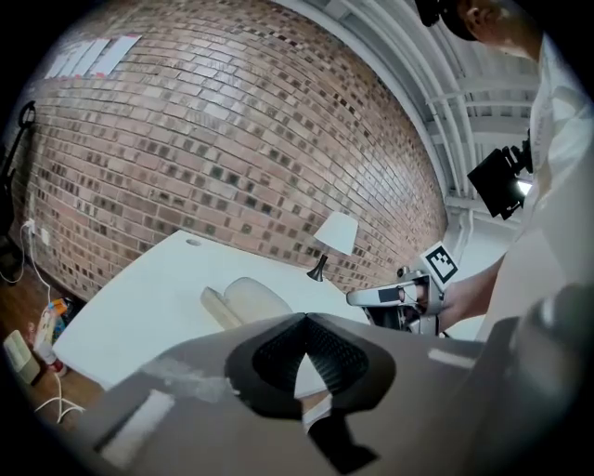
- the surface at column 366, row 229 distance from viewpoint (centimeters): 94
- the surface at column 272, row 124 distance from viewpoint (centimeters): 52
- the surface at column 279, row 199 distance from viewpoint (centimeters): 63
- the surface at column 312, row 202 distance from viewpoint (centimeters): 71
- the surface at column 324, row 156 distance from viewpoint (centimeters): 67
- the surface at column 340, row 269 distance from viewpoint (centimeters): 93
